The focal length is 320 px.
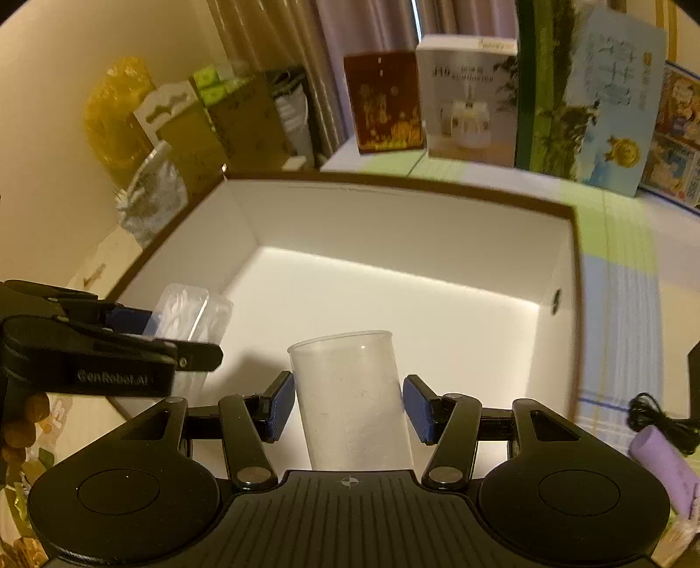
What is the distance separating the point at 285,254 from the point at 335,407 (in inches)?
11.20

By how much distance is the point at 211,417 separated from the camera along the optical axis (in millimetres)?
86

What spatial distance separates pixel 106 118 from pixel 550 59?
140.8 cm

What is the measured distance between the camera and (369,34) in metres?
1.038

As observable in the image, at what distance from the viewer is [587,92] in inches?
10.19

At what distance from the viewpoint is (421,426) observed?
0.343 ft

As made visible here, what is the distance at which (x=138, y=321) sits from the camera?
203 millimetres

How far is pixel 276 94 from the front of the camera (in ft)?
3.629

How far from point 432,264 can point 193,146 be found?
94.8 centimetres

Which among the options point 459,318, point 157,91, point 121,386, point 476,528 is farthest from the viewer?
point 157,91

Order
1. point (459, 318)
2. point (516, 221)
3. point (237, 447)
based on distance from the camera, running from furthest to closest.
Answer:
point (459, 318) → point (516, 221) → point (237, 447)

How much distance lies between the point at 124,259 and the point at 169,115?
61.0 centimetres

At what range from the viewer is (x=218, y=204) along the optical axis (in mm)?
326

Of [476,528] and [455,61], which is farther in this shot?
[455,61]

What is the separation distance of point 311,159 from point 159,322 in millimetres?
1512

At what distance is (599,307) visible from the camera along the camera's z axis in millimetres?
258

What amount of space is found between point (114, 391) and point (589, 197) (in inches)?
20.75

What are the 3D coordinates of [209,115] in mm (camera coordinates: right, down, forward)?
(-422, -564, 808)

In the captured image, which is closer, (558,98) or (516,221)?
(516,221)

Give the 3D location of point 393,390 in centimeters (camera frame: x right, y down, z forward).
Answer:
(1.8, 3.7, 13.2)

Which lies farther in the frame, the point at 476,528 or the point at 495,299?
the point at 495,299

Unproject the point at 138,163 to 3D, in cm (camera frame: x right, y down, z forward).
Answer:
(-87.6, -57.7, 106.3)

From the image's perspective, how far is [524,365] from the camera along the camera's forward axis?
24.4 centimetres
